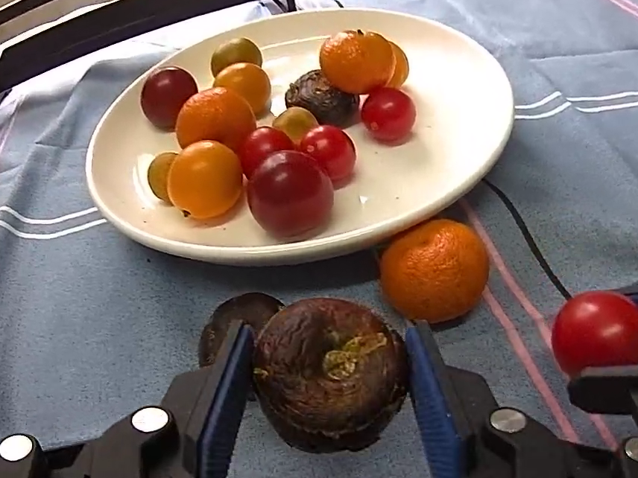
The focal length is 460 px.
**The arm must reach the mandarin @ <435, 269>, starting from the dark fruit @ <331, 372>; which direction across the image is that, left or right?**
right

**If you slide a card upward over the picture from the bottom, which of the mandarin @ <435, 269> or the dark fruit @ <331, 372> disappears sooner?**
the dark fruit

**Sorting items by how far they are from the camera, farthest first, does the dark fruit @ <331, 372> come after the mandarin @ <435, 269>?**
yes

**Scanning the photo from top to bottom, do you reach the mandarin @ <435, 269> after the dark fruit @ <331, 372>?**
no

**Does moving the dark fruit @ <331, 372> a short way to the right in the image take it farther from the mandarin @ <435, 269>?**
no

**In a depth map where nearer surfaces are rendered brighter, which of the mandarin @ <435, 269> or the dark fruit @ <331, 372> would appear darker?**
the mandarin

